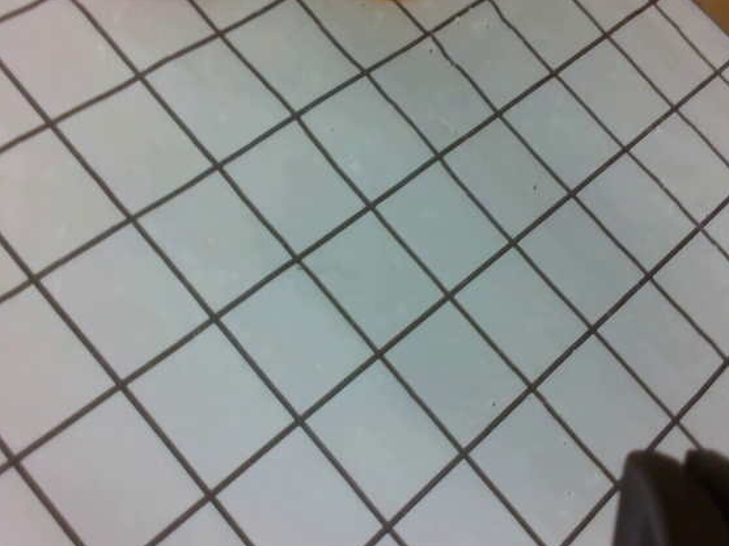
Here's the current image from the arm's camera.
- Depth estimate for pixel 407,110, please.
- 13.5 inches
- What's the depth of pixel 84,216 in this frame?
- 11.4 inches
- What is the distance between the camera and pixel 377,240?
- 12.5 inches
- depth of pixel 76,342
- 10.7 inches
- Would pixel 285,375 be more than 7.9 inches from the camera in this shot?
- yes
